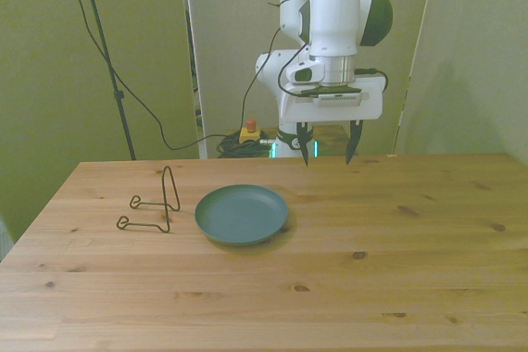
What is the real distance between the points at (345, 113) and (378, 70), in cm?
9.7
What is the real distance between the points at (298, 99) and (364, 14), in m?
0.199
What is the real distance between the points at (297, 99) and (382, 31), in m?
0.208
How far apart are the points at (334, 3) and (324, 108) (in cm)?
18.4
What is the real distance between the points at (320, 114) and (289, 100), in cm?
6.9
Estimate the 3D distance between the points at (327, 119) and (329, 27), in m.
0.169
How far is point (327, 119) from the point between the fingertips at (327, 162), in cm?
10.3
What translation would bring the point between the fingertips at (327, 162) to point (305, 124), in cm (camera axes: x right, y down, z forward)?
-5.6, -7.3, -4.7
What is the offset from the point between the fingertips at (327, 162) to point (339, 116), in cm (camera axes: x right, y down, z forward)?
0.8, -8.6, -6.4
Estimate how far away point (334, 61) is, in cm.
64.1
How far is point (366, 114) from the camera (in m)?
0.707
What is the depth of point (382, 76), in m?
0.689
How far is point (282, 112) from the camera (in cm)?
70.9
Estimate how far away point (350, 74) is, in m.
0.659
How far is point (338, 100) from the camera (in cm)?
69.8
